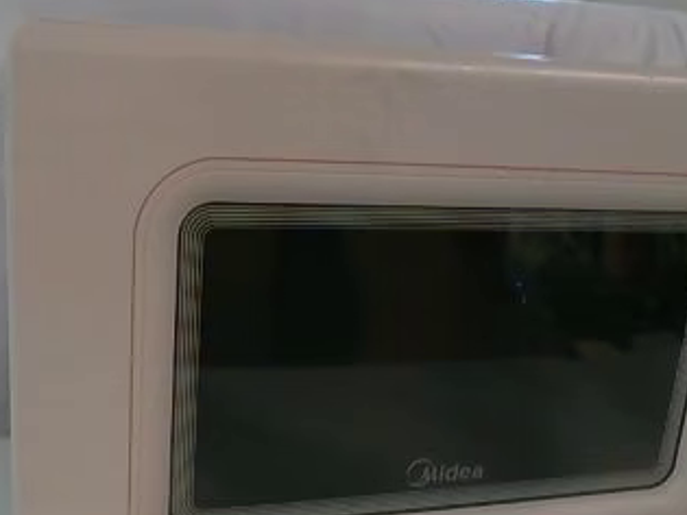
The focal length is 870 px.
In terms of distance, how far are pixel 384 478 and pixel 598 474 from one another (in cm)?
10.1

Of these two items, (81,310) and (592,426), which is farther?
(592,426)

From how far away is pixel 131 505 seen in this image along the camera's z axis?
29.4 centimetres

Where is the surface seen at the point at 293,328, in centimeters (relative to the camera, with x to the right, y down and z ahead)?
(-1.8, 2.5, 30.4)

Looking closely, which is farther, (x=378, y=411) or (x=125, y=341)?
(x=378, y=411)

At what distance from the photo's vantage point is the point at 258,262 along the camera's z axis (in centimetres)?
29.2

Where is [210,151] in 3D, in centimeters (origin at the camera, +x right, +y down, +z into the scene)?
(-4.2, -3.3, 27.3)

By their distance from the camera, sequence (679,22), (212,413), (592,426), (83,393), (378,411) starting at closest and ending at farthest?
1. (83,393)
2. (212,413)
3. (378,411)
4. (592,426)
5. (679,22)

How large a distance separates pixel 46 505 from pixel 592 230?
0.732 ft

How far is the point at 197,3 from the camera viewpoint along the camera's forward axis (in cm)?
58.5

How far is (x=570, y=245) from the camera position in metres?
0.337

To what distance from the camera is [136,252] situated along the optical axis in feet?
0.892

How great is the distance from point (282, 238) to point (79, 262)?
0.068 meters

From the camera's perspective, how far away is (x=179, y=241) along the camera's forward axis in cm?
27.8

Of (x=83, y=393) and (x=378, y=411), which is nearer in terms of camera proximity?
(x=83, y=393)

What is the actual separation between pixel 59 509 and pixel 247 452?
68 millimetres

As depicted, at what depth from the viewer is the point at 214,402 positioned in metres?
0.300

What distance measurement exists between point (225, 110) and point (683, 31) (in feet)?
1.856

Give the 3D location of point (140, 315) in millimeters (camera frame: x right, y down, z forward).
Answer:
(-66, 19, 279)

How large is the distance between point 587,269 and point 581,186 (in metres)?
0.035

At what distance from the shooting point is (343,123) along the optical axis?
0.943 ft

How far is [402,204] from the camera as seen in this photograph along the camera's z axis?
304 mm

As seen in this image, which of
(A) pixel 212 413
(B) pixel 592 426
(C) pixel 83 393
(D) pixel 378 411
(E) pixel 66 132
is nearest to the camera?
(E) pixel 66 132
